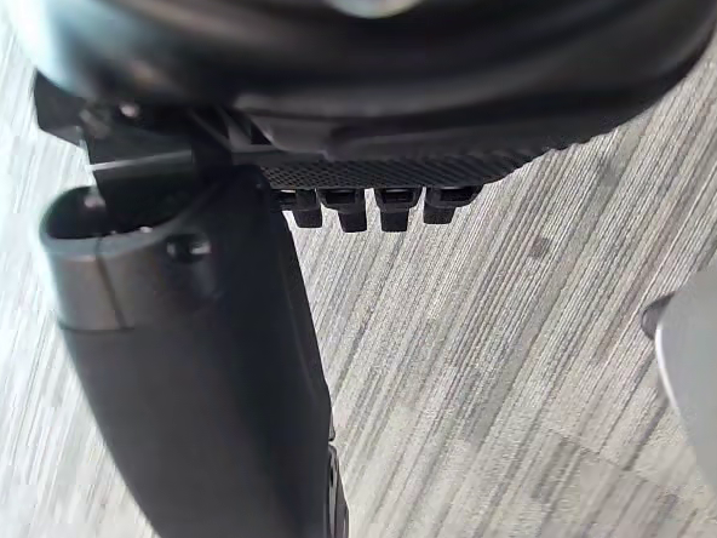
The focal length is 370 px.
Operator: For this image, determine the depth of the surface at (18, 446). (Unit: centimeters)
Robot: Around 111.9 cm
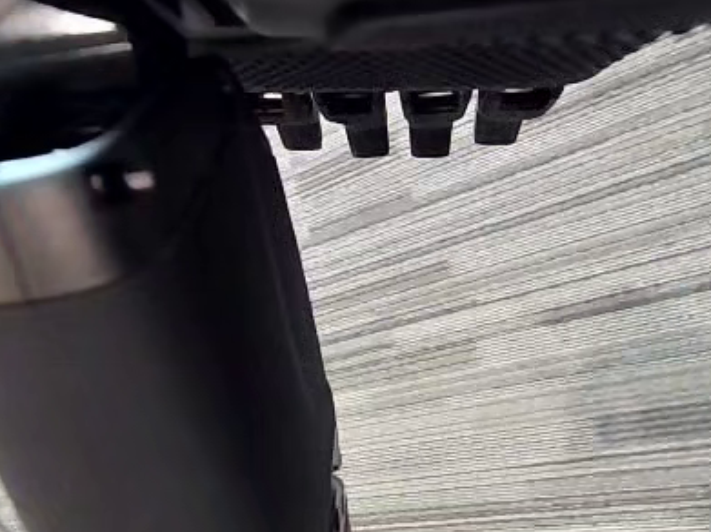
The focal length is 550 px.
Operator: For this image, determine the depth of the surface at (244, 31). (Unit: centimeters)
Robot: Around 5.9 cm
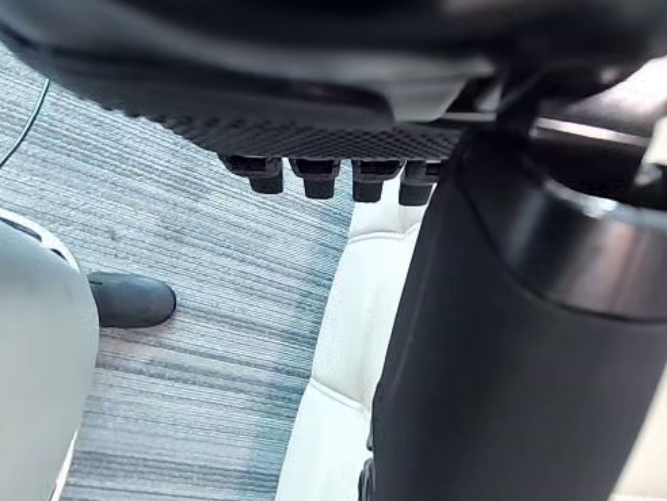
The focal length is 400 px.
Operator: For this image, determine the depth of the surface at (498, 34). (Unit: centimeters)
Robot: Around 4.2 cm
